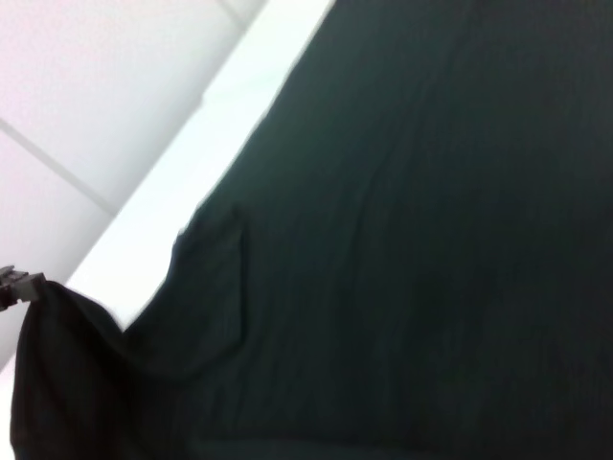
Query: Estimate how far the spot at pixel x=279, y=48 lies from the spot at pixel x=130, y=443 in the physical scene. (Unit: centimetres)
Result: As the crow flies, the spot at pixel x=130, y=443 to the spot at pixel x=279, y=48 is 53.9 cm.
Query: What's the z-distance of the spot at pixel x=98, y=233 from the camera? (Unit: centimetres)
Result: The spot at pixel x=98, y=233 lies at roughly 92.9 cm from the camera.
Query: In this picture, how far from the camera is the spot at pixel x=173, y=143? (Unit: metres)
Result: The spot at pixel x=173, y=143 has a depth from the camera of 0.874 m.
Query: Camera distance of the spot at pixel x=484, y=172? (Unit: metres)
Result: Looking through the camera, the spot at pixel x=484, y=172 is about 0.371 m away.
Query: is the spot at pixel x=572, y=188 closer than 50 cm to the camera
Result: yes
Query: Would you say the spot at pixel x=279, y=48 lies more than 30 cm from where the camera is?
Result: yes
